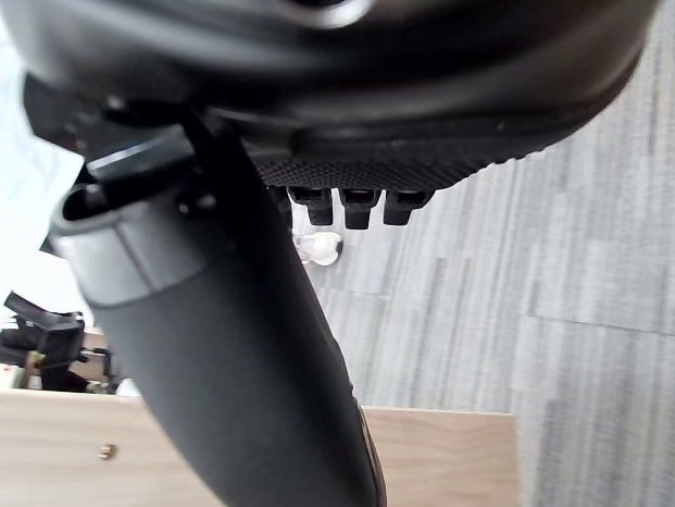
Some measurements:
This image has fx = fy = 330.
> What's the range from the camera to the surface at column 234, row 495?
6.2 cm
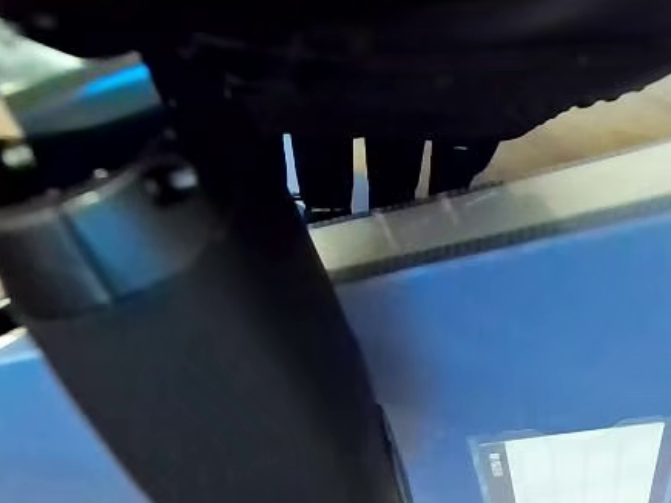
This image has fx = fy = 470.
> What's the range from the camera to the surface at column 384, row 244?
8.5 cm
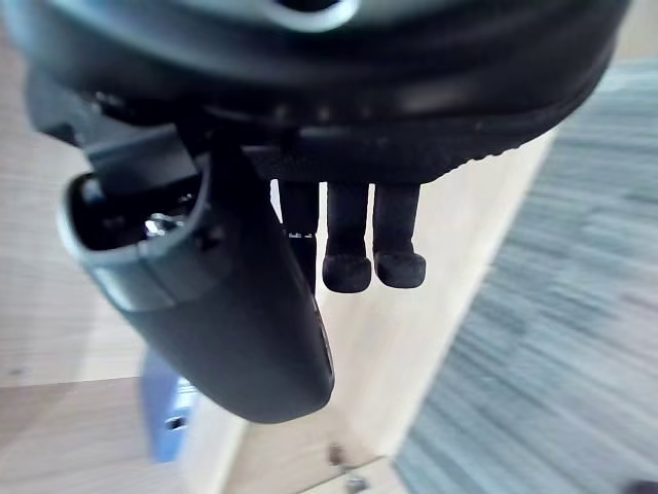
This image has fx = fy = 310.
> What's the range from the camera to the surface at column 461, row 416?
61.7 cm
